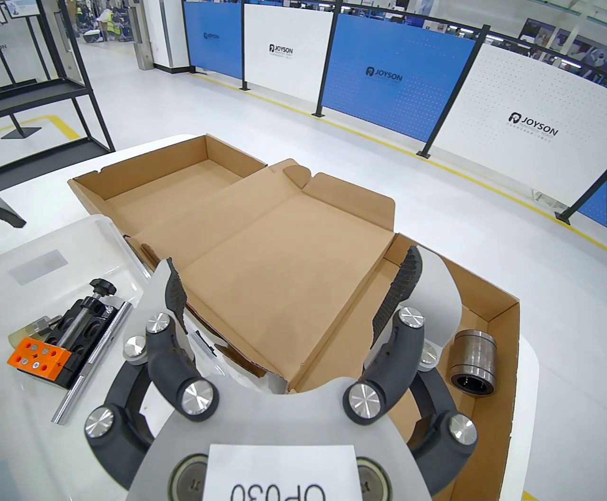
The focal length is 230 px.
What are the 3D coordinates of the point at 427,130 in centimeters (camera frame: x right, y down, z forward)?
(145.8, -122.8, 226.0)

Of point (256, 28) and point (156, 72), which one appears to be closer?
point (256, 28)

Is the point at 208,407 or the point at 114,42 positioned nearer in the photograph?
the point at 208,407

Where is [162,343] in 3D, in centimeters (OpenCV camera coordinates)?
(-4.1, 3.1, 7.7)

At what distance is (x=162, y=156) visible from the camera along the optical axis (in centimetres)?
52.5

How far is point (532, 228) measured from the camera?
5.635 ft

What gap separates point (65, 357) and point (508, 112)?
300.0 centimetres

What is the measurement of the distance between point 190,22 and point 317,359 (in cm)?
490.6

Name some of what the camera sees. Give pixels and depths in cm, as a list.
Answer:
- metal cylindrical bearing [474,363]: 27.1 cm

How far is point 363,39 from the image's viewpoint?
214.5 cm

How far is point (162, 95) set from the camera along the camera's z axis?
2.959 m

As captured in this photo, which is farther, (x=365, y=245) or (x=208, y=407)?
(x=365, y=245)

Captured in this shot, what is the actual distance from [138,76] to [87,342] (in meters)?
4.782

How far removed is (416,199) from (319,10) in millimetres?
2271

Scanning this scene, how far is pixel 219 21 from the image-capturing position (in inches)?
117.91

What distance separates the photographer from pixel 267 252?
0.353 meters

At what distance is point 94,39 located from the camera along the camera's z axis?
4005 millimetres

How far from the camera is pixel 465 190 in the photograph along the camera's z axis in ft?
6.518
